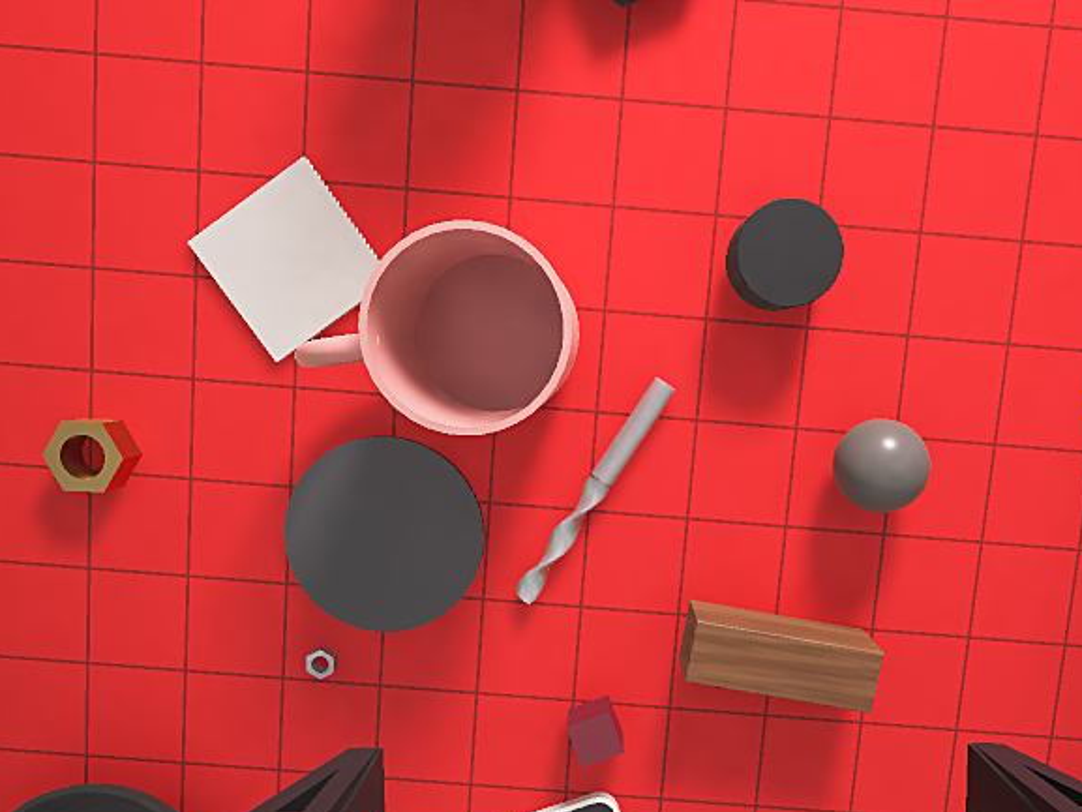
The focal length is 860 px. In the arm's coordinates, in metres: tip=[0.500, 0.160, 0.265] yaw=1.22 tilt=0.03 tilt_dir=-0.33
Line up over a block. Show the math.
Block: pixel (779, 657)
Spot straight below the gripper: (627, 486)
Error right in the image ≈ 0.067 m
Error up in the image ≈ -0.073 m
Image right, in the arm's axes = (cos(yaw), sin(yaw)) = (cos(1.22), sin(1.22)) = (0.344, 0.939)
Image up, in the arm's axes = (-sin(yaw), cos(yaw)) = (-0.939, 0.344)
Move = error right × image right + error up × image up = 0.067 × (0.344, 0.939) + (-0.073) × (-0.939, 0.344) = (0.092, 0.038) m
New position = tip + move = (0.500, 0.160) + (0.092, 0.038) = (0.592, 0.198) m
Length of the move = √(0.092² + 0.038²) = 0.100 m
Lined up before the move (within 0.02 m)? 0.100 ≥ 0.02, so no
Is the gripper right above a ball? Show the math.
Ball: pixel (882, 466)
Spot straight below the gripper: (627, 486)
Error right in the image ≈ 0.109 m
Error up in the image ≈ 0.014 m
Image right, in the arm's axes = (cos(yaw), sin(yaw)) = (cos(1.22), sin(1.22)) = (0.344, 0.939)
Image up, in the arm's axes = (-sin(yaw), cos(yaw)) = (-0.939, 0.344)
Move = error right × image right + error up × image up = 0.109 × (0.344, 0.939) + 0.014 × (-0.939, 0.344) = (0.024, 0.107) m
New position = tip + move = (0.500, 0.160) + (0.024, 0.107) = (0.524, 0.267) m
Length of the move = √(0.024² + 0.107²) = 0.110 m
Lined up (within 0.02 m)? 0.110 ≥ 0.02, so no
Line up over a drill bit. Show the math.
Drill bit: pixel (599, 484)
Spot straight below the gripper: (627, 486)
Error right in the image ≈ -0.014 m
Error up in the image ≈ 0.002 m
Image right, in the arm's axes = (cos(yaw), sin(yaw)) = (cos(1.22), sin(1.22)) = (0.344, 0.939)
Image up, in the arm's axes = (-sin(yaw), cos(yaw)) = (-0.939, 0.344)
Move = error right × image right + error up × image up = -0.014 × (0.344, 0.939) + 0.002 × (-0.939, 0.344) = (-0.007, -0.012) m
New position = tip + move = (0.500, 0.160) + (-0.007, -0.012) = (0.493, 0.148) m
Length of the move = √((-0.007)² + (-0.012)²) = 0.014 m
Lined up before the move (within 0.02 m)? 0.014 < 0.02, so yes
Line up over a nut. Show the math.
Nut: pixel (317, 668)
Spot straight below the gripper: (627, 486)
Error right in the image ≈ -0.152 m
Error up in the image ≈ -0.089 m
Image right, in the arm's axes = (cos(yaw), sin(yaw)) = (cos(1.22), sin(1.22)) = (0.344, 0.939)
Image up, in the arm's axes = (-sin(yaw), cos(yaw)) = (-0.939, 0.344)
Move = error right × image right + error up × image up = -0.152 × (0.344, 0.939) + (-0.089) × (-0.939, 0.344) = (0.031, -0.173) m
New position = tip + move = (0.500, 0.160) + (0.031, -0.173) = (0.531, -0.013) m
Length of the move = √(0.031² + (-0.173)²) = 0.176 m
Lined up before the move (within 0.02 m)? 0.176 ≥ 0.02, so no
